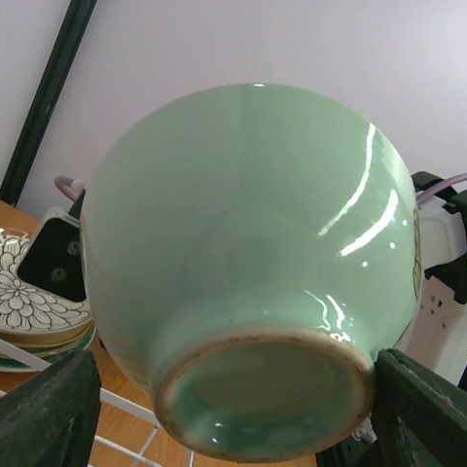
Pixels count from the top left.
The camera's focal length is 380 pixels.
The dish rack located at column 145, row 413 stays put while the small pale-green ceramic cup located at column 248, row 224 is moved to it. Is that move closer to the camera or farther from the camera?
farther

In which horizontal direction must the dish rack located at column 145, row 413 be translated to be centred in the frame?
right

Taking the small pale-green ceramic cup located at column 248, row 224 as the fixed target, in which direction, right or left, must the dish rack located at column 145, row 413 travel within the frame?
right

Down or up in the image: which way moves the gripper away from the dish rack located at column 145, row 413?
up

